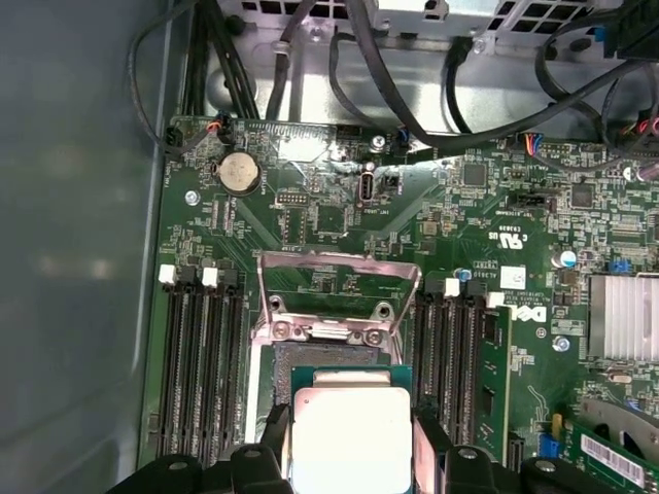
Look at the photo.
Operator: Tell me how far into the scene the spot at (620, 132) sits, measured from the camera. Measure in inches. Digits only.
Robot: 9
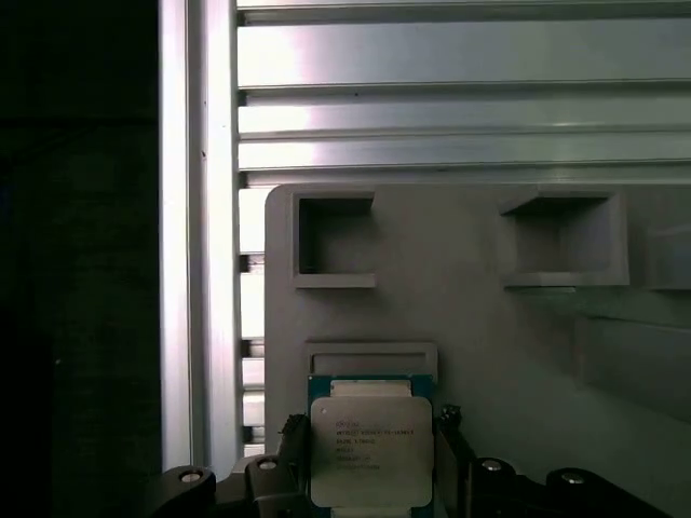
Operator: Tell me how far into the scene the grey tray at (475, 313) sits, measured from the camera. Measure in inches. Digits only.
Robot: 8
